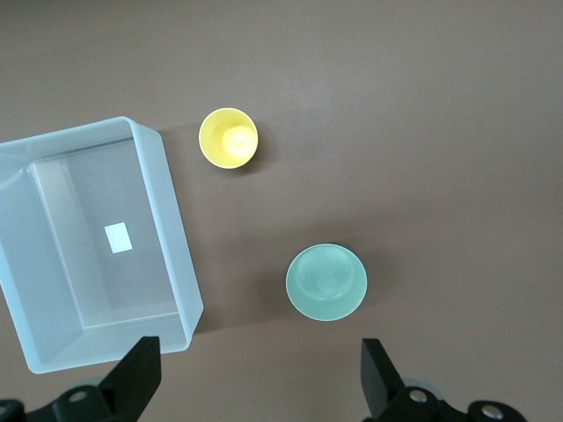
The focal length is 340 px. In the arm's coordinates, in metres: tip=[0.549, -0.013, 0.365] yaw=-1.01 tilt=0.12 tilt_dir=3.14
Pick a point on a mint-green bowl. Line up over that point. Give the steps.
Mint-green bowl: at (327, 277)
Where the gripper would land: (293, 209)
Error right in the image ≈ 0.053 m
Error up in the image ≈ -0.110 m
Image right, in the arm's axes = (cos(yaw), sin(yaw)) = (cos(-1.01), sin(-1.01)) = (0.532, -0.847)
Image up, in the arm's axes = (-sin(yaw), cos(yaw)) = (0.847, 0.532)
Move = error right * image right + error up * image up = 0.053 * (0.532, -0.847) + (-0.110) * (0.847, 0.532) = (-0.065, -0.103) m
New position = tip + move = (0.549, -0.013) + (-0.065, -0.103) = (0.484, -0.116) m
Length of the move = sqrt((-0.065)^2 + (-0.103)^2) = 0.122 m
Lined up already (within 0.02 m)? 0.122 >= 0.02, so no
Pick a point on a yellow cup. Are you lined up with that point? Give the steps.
Yellow cup: at (227, 131)
Where the gripper would land: (293, 209)
Error right in the image ≈ -0.097 m
Error up in the image ≈ 0.120 m
Image right, in the arm's axes = (cos(yaw), sin(yaw)) = (cos(-1.01), sin(-1.01)) = (0.532, -0.847)
Image up, in the arm's axes = (-sin(yaw), cos(yaw)) = (0.847, 0.532)
Move = error right * image right + error up * image up = -0.097 * (0.532, -0.847) + 0.120 * (0.847, 0.532) = (0.050, 0.146) m
New position = tip + move = (0.549, -0.013) + (0.050, 0.146) = (0.599, 0.133) m
Length of the move = sqrt(0.050^2 + 0.146^2) = 0.154 m
Lined up (within 0.02 m)? 0.154 >= 0.02, so no
